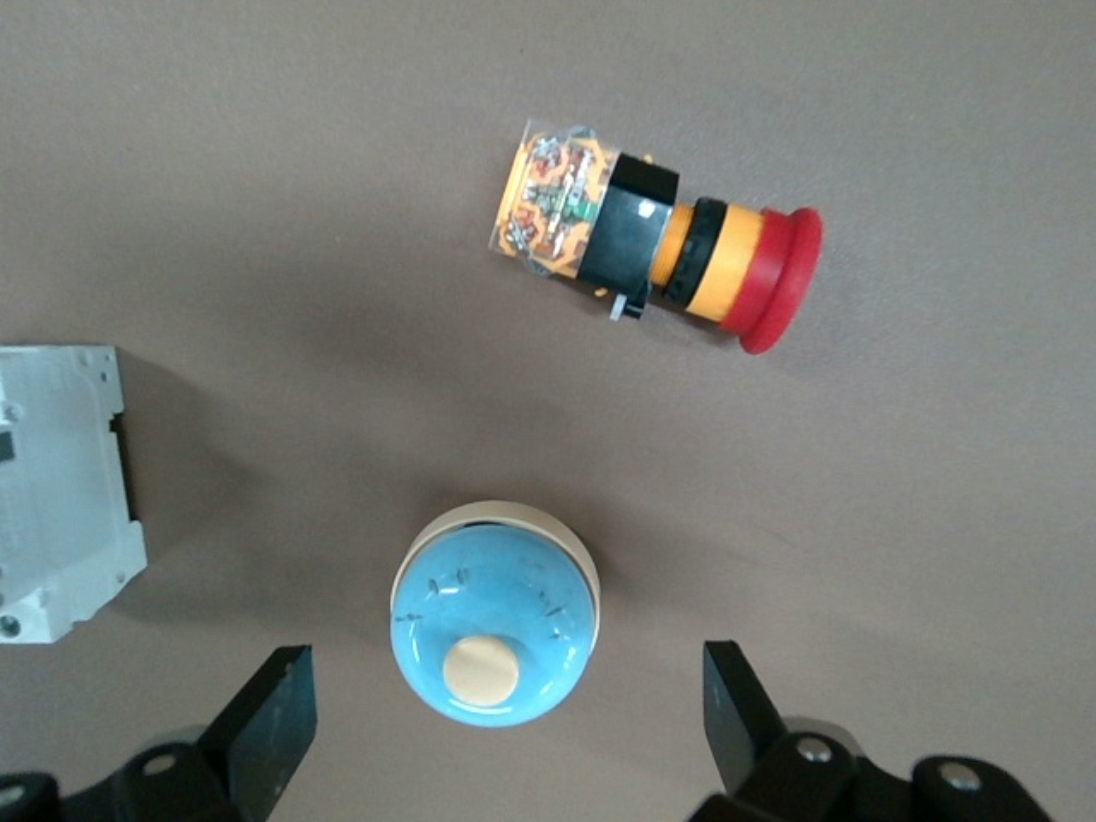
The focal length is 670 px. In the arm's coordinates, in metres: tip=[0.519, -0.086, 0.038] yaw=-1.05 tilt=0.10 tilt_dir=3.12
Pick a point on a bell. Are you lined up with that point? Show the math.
Bell: pixel (494, 610)
Spot straight below the gripper: (512, 632)
Offset right in the image: about -0.005 m
Offset up in the image: about 0.005 m
Image right, in the arm's axes = (cos(yaw), sin(yaw)) = (cos(-1.05), sin(-1.05)) = (0.498, -0.867)
Image up, in the arm's axes = (-sin(yaw), cos(yaw)) = (0.867, 0.498)
Move = offset right * image right + offset up * image up = -0.005 * (0.498, -0.867) + 0.005 * (0.867, 0.498) = (0.002, 0.007) m
Goal = tip + move = (0.519, -0.086) + (0.002, 0.007) = (0.521, -0.079) m
Distance to move = sqrt(0.002^2 + 0.007^2) = 0.007 m
Lined up (within 0.02 m)? 0.007 < 0.02, so yes
